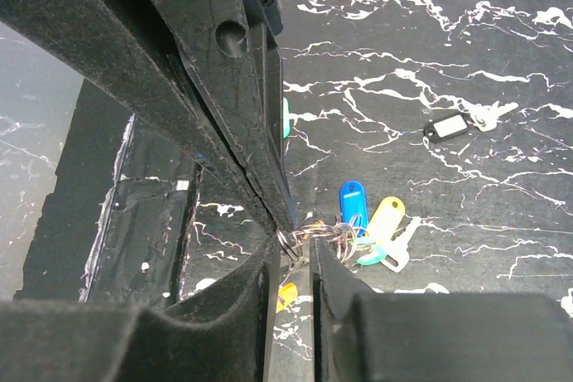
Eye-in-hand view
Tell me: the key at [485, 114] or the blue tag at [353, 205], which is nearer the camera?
blue tag
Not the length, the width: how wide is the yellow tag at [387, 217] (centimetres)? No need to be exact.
2
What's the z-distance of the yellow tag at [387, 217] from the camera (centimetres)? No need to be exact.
31
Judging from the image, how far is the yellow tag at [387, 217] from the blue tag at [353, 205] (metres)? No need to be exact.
0.03
